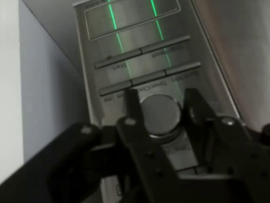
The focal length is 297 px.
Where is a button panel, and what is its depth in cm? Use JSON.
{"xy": [128, 17], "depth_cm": 22.1}
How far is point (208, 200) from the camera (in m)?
0.09
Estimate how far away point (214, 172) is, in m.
0.13
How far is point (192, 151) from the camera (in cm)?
16.6
